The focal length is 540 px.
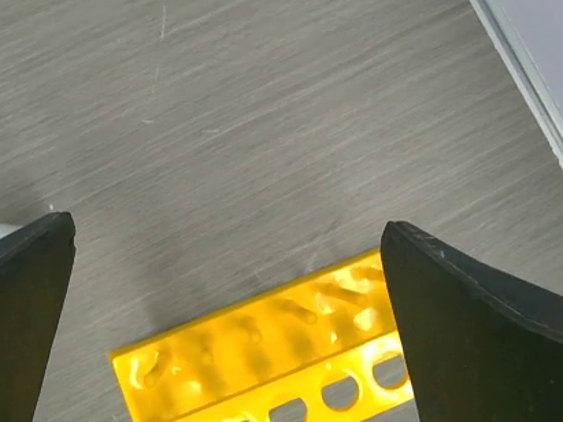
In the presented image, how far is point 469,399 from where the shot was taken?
0.101m

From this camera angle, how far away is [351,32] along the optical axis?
427 millimetres

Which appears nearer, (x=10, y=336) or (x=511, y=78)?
(x=10, y=336)

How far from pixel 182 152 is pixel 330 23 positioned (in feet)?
0.518

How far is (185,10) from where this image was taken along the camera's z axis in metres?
0.409

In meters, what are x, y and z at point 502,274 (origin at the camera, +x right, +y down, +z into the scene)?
(0.042, 0.012, 0.107)

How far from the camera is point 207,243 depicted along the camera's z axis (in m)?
0.398

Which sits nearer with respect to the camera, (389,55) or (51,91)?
(51,91)

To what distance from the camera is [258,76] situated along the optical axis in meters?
0.413

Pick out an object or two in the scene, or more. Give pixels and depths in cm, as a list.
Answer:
- yellow rack (260,389): 30.6 cm

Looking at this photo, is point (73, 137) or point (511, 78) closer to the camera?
point (73, 137)

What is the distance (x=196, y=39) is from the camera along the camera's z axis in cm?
40.8

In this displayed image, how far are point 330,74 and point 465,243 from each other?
0.545ft

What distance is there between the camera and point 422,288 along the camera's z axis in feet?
0.402

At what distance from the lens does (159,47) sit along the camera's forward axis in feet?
1.324

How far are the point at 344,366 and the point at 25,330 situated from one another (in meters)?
0.227

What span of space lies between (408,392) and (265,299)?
4.66 inches

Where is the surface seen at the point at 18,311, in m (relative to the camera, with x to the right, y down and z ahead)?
(-0.056, 0.021, 0.111)
